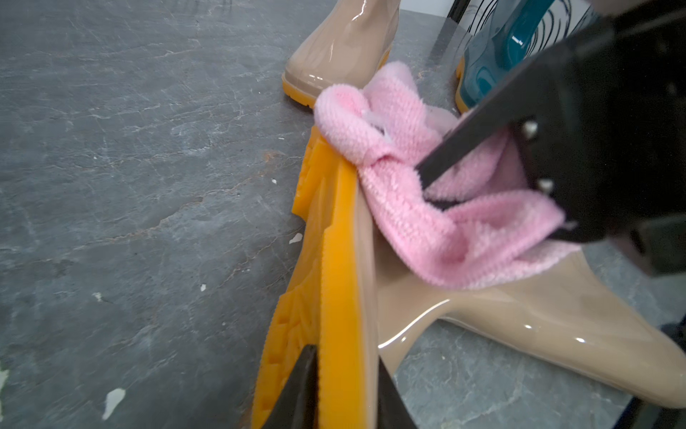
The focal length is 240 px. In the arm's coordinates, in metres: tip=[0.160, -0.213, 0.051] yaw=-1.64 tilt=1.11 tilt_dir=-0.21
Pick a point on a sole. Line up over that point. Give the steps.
Sole: pixel (329, 324)
Spot straight below the gripper: (314, 366)
Offset right in the picture ~ -0.014 m, ignoring height (the point only appears right of the landing spot because of the viewpoint)
Offset up in the picture ~ 0.002 m
Picture right, in the arm's axes = (cos(yaw), sin(yaw)) = (cos(-1.64), sin(-1.64)) = (-0.069, -0.998)
Picture up, in the arm's axes = (-sin(yaw), cos(yaw)) = (0.998, -0.069)
Move = offset right * picture right + offset up * picture up = -0.014 * (-0.069, -0.998) + 0.002 * (0.998, -0.069) = (0.003, 0.014) m
Target = tip + move = (0.160, -0.213) + (0.003, 0.014) = (0.163, -0.199) m
Distance to move = sqrt(0.003**2 + 0.014**2) = 0.014 m
Already lined up (within 0.02 m)? 0.014 < 0.02, so yes
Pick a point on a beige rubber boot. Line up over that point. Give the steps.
Beige rubber boot: pixel (344, 52)
Spot straight below the gripper: (314, 366)
Offset right in the picture ~ 0.004 m
Offset up in the picture ~ 0.271 m
Picture right, in the arm's axes = (cos(yaw), sin(yaw)) = (cos(-1.64), sin(-1.64)) = (-0.069, -0.998)
Picture up, in the arm's axes = (-sin(yaw), cos(yaw)) = (0.998, -0.069)
Move = offset right * picture right + offset up * picture up = 0.004 * (-0.069, -0.998) + 0.271 * (0.998, -0.069) = (0.270, -0.023) m
Target = tip + move = (0.160, -0.213) + (0.270, -0.023) = (0.430, -0.236) m
Distance to move = sqrt(0.270**2 + (-0.023)**2) = 0.271 m
Already lined up (within 0.02 m)? 0.271 >= 0.02, so no
